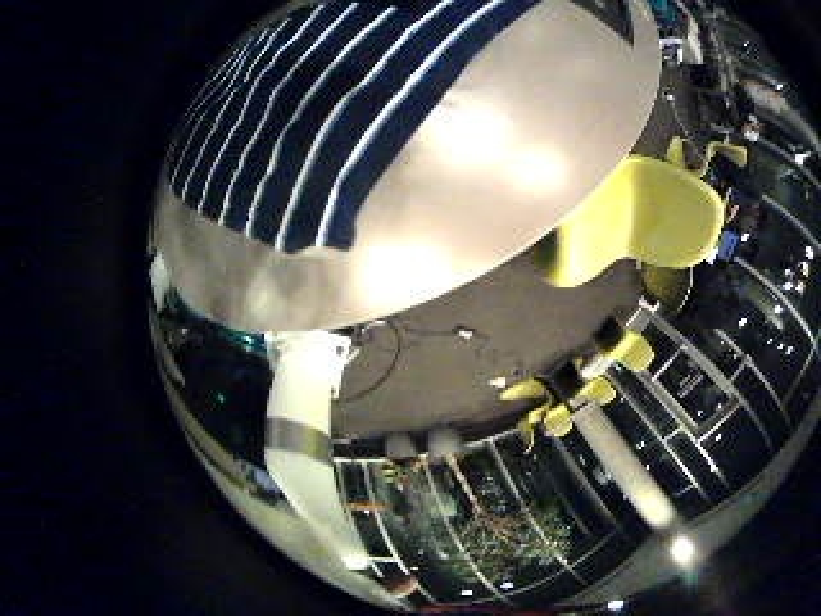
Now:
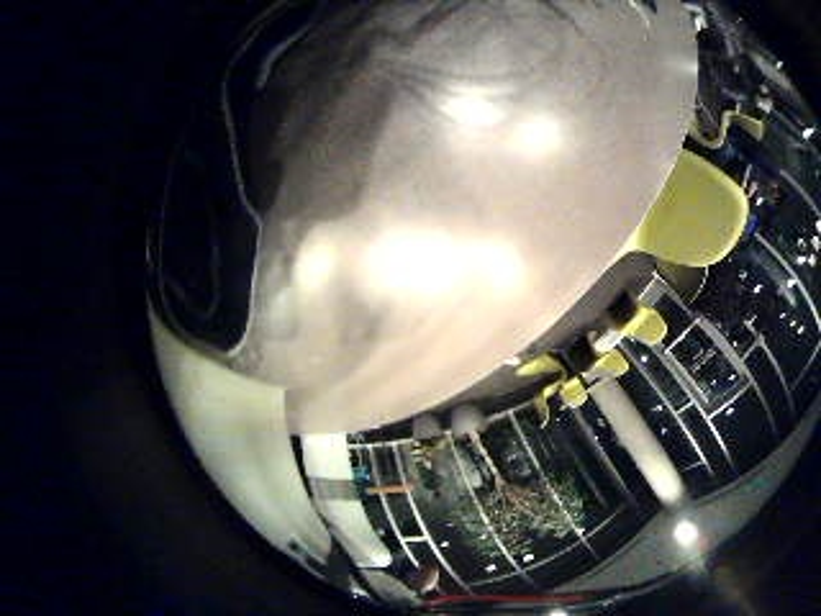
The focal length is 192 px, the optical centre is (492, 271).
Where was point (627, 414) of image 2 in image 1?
[613, 442]
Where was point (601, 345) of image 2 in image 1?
[588, 371]
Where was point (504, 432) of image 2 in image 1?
[481, 464]
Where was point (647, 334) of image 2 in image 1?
[634, 360]
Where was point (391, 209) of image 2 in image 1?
[536, 78]
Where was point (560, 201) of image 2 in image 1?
[586, 109]
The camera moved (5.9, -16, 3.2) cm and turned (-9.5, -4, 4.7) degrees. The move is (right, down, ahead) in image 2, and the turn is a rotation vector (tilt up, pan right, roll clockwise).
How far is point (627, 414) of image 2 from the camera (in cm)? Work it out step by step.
In image 1: (613, 442)
Lens distortion: too large to triangulate
Depth by eye ≈ 229.9 cm
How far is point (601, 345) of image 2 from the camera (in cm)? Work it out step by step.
In image 1: (588, 371)
Lens distortion: too large to triangulate
Depth by eye ≈ 300.7 cm
